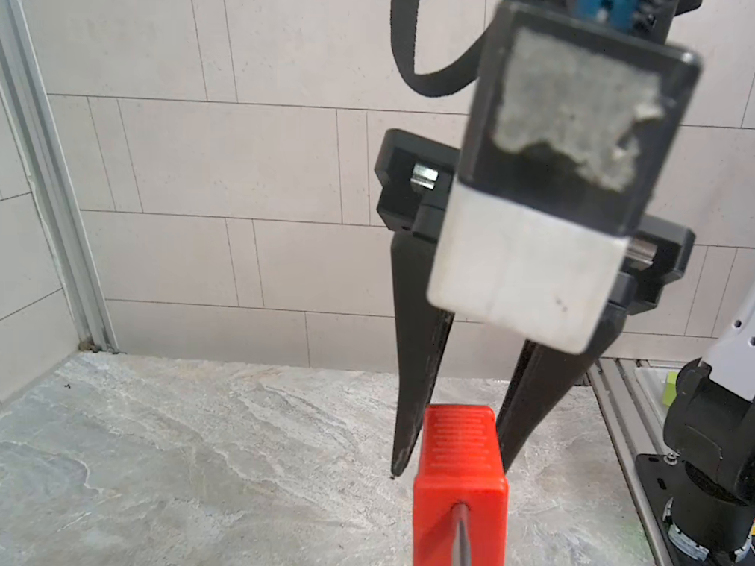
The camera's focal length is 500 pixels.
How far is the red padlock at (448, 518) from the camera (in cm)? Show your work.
Physical size ≈ 2.1 cm
Endpoints: (413, 517), (507, 521)
Apparent size = √((507 − 413)² + (521 − 517)²) = 94 px
Depth = focal length × physical size ÷ apparent size = 500 × 2.1 ÷ 94 = 11.2 cm
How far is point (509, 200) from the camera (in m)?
0.080
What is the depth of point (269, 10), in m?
0.571
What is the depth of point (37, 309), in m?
0.660
